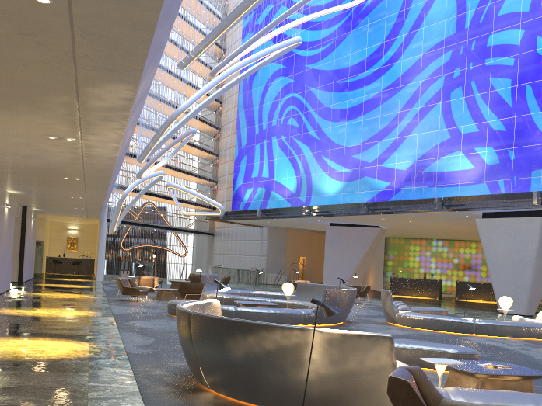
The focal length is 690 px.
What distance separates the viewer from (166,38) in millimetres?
7746

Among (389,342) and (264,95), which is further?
(264,95)

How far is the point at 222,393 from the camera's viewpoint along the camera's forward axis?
307 inches

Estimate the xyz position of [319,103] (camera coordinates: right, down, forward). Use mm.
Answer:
(2823, -5730, 40562)

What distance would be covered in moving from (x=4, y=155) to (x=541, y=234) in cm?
2082

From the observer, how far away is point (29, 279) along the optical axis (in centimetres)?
3305

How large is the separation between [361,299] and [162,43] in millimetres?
27472

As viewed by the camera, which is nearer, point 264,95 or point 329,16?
point 329,16

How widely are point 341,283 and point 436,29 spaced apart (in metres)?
15.3

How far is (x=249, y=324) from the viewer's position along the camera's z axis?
7.19 metres

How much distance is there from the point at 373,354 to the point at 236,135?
140 ft

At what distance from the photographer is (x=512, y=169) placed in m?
28.5

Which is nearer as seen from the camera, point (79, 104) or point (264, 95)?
point (79, 104)

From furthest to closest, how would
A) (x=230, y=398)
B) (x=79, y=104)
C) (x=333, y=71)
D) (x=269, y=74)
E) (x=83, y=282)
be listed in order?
1. (x=269, y=74)
2. (x=333, y=71)
3. (x=83, y=282)
4. (x=79, y=104)
5. (x=230, y=398)

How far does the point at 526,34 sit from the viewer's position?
28694 millimetres

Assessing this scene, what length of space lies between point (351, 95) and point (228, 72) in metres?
9.21

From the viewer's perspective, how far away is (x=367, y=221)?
39.0m

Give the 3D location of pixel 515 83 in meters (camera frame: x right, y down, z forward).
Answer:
(9.95, -4.85, 28.87)

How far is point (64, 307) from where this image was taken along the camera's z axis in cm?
1883

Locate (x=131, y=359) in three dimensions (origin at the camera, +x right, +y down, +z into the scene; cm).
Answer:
(-212, 239, 1030)

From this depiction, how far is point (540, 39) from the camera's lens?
1104 inches

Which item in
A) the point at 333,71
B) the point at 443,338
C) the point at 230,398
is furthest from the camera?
the point at 333,71

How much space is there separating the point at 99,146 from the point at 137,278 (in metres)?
14.4
